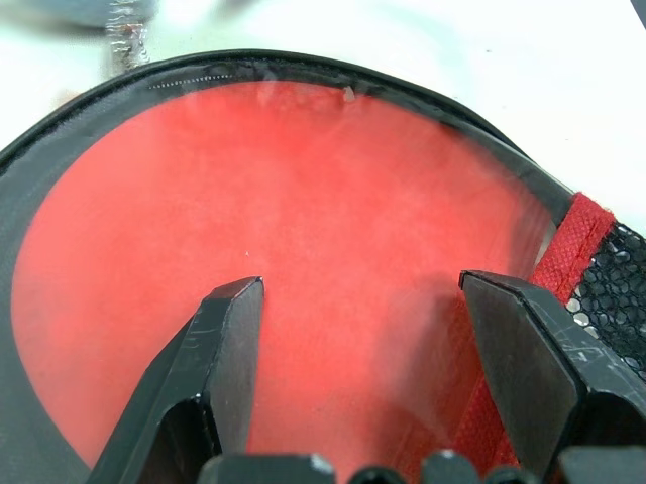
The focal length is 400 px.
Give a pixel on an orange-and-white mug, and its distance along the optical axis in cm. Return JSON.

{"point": null, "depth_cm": null}

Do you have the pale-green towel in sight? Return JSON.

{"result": false}

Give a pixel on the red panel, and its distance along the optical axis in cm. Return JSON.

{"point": [303, 180], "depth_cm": 13.1}

